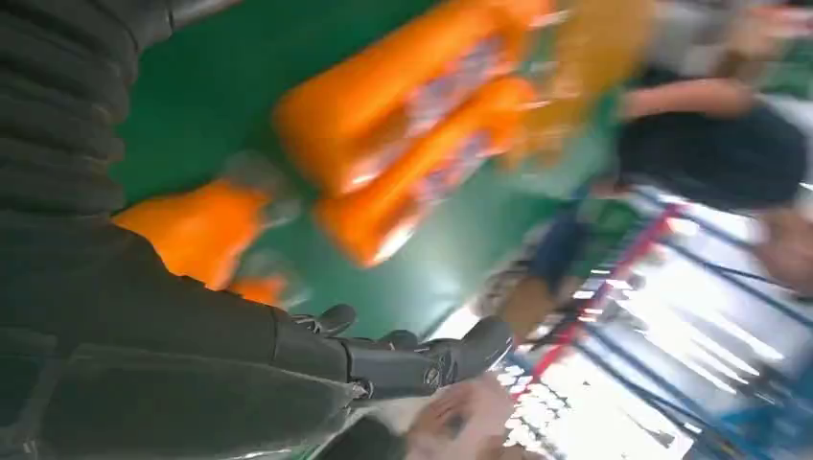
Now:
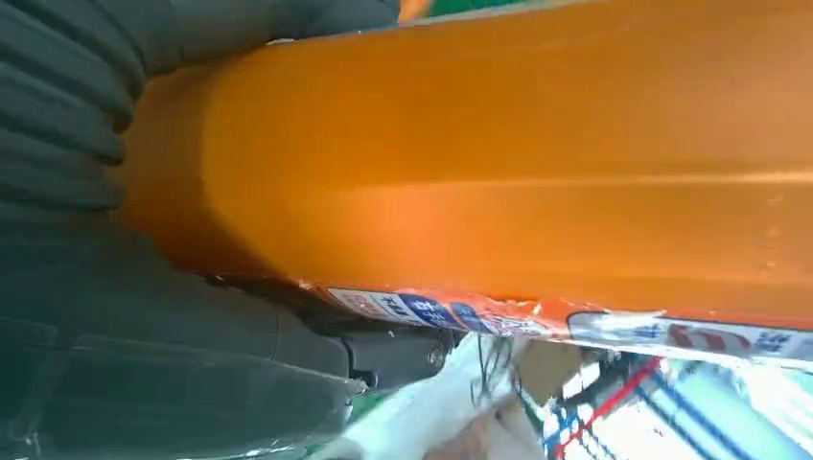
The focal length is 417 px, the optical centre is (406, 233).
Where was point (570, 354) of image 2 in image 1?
[541, 302]
